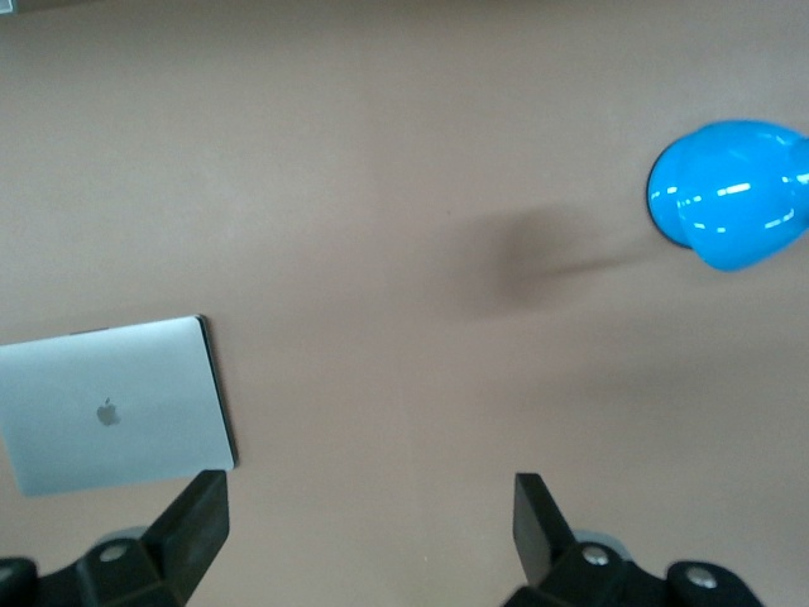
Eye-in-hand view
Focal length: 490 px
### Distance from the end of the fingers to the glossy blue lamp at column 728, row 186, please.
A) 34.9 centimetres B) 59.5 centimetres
A)

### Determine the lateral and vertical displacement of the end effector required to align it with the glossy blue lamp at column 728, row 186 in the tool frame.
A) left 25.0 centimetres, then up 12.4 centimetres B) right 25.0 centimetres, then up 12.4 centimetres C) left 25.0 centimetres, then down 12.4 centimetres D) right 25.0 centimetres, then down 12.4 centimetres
B)

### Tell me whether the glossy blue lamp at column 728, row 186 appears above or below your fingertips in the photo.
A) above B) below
A)

